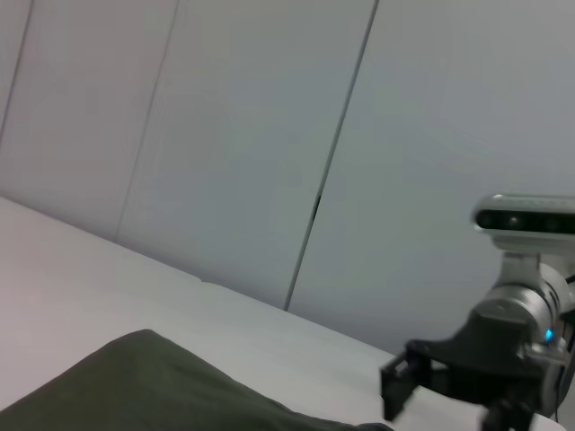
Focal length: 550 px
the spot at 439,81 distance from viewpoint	86cm
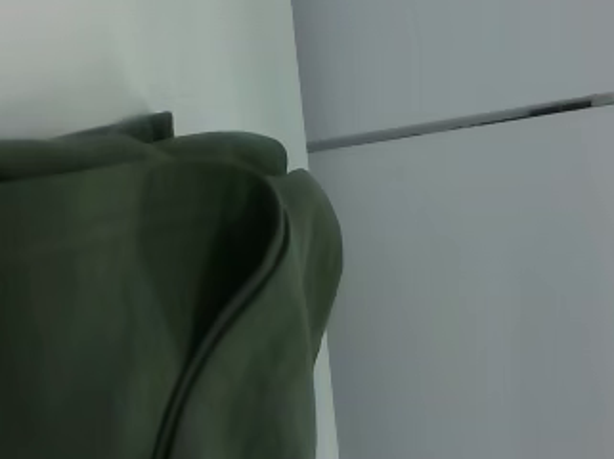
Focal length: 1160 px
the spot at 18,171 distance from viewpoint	30cm
